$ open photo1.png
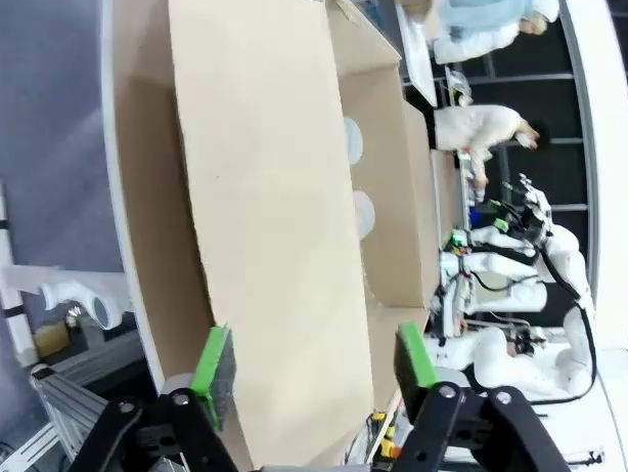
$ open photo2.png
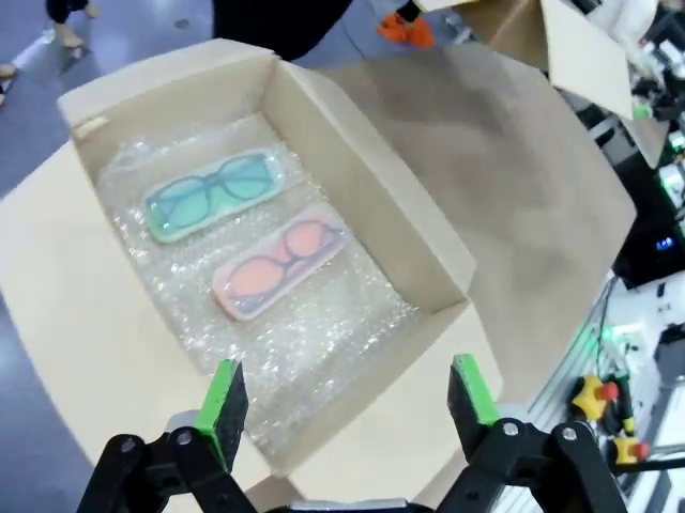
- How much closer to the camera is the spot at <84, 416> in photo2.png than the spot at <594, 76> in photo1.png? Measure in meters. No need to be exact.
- 3.0 m.
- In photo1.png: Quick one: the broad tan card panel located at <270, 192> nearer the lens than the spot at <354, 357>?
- Yep.
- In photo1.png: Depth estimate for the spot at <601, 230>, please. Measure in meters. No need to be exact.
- 3.6 m.
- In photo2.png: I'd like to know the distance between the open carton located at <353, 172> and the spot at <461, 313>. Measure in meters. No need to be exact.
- 0.2 m.
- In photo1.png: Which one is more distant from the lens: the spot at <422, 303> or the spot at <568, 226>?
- The spot at <568, 226>.
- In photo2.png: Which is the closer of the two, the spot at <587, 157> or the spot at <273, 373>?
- The spot at <273, 373>.
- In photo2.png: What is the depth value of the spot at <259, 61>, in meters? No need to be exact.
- 0.4 m.
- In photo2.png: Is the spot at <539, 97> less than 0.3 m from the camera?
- Nope.
